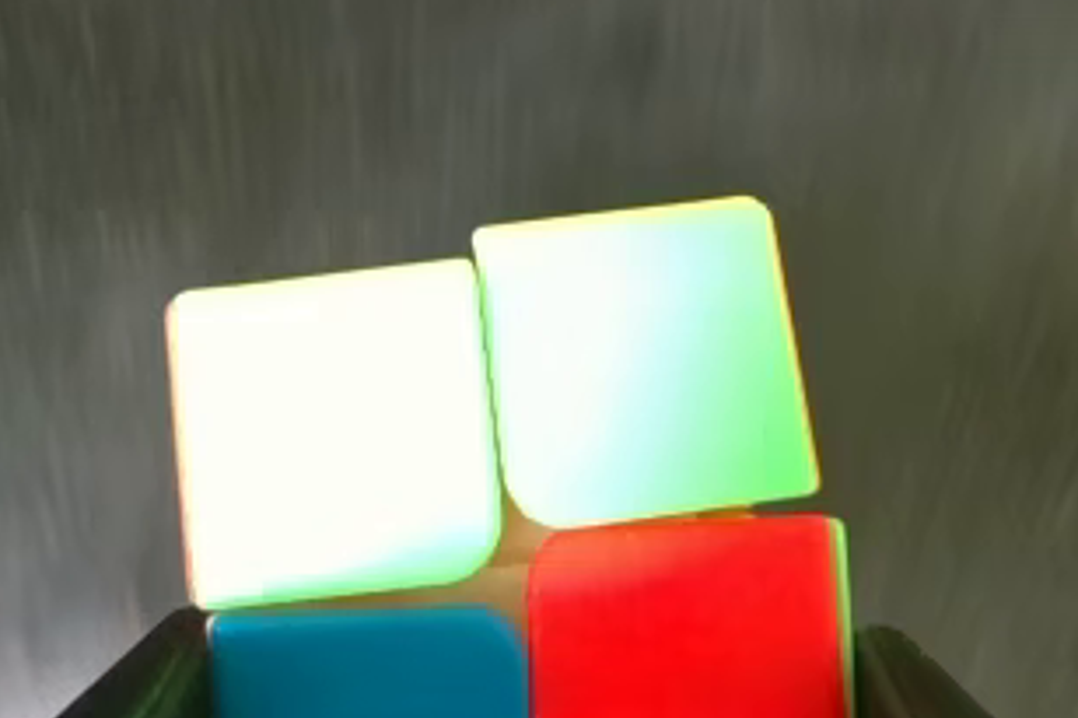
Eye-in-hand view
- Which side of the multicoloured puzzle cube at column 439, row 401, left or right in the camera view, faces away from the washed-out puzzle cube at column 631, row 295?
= left
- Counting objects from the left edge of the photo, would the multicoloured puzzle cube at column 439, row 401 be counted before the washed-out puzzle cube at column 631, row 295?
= yes
